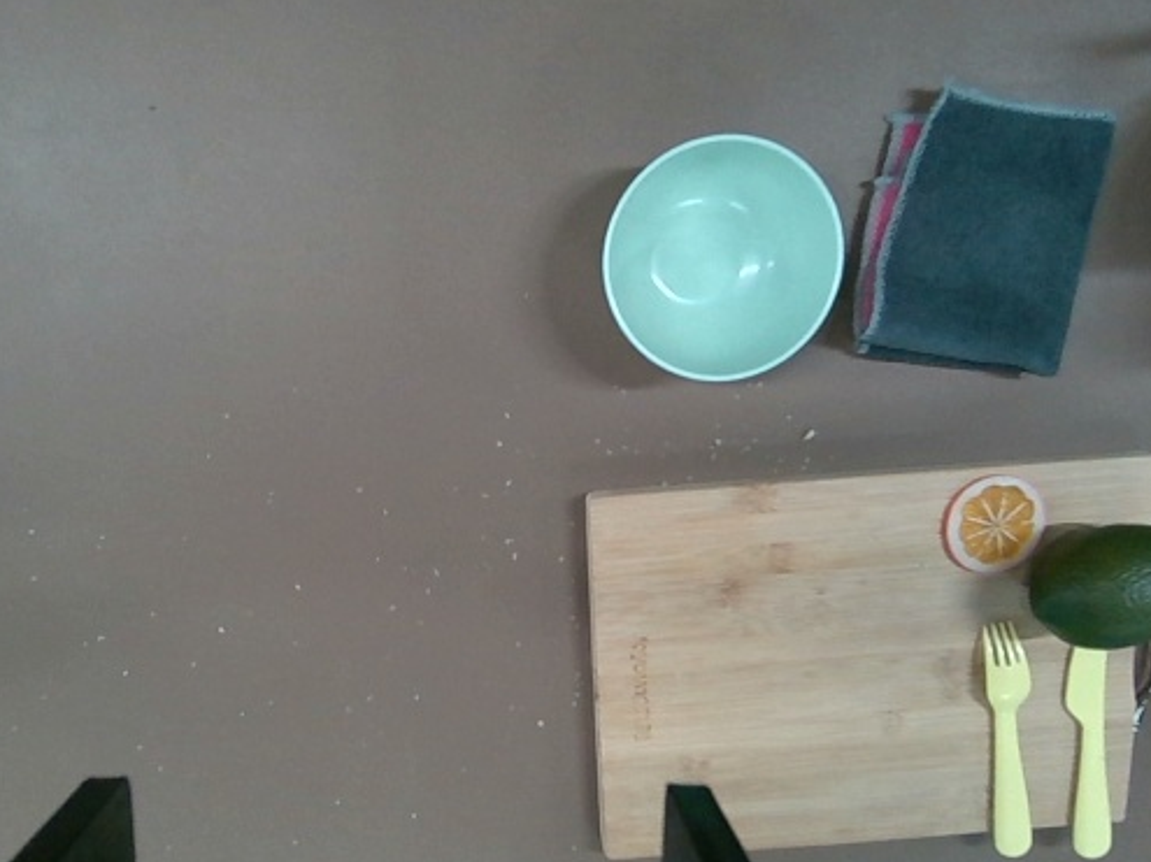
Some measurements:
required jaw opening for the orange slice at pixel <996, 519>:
5.7 cm
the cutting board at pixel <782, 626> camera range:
52.9 cm
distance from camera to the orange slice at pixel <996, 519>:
51.2 cm
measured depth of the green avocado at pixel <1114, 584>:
46.8 cm
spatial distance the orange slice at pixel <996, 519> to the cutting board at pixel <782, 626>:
13.5 cm
